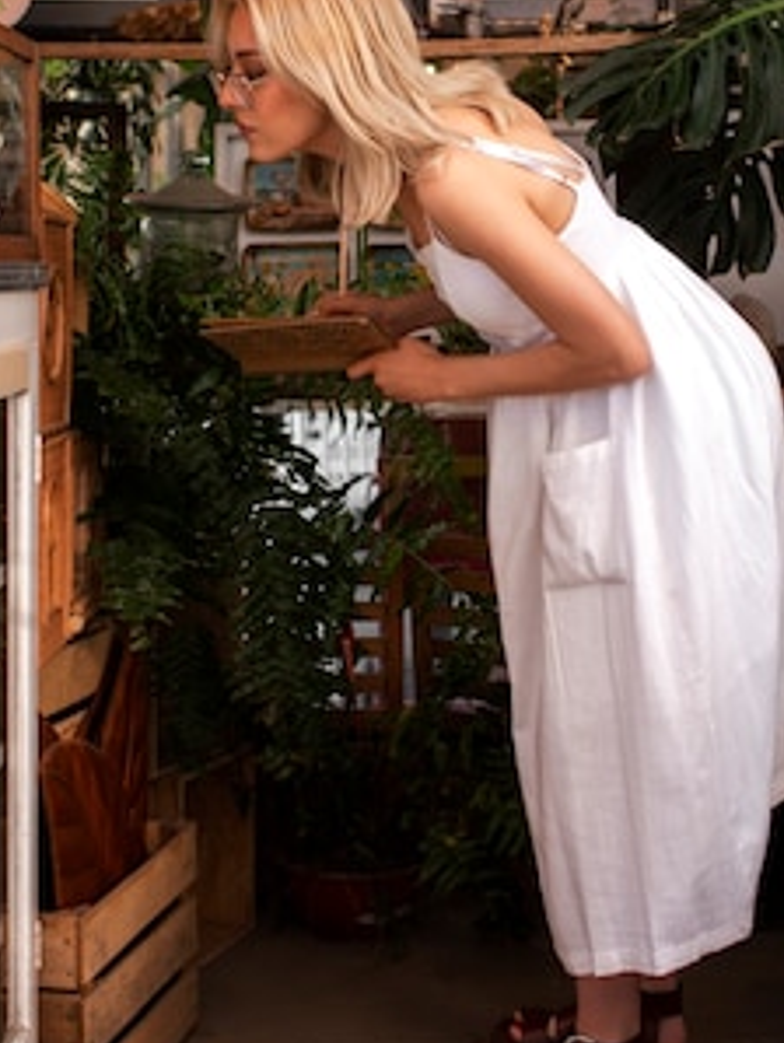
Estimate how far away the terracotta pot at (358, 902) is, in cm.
412.5
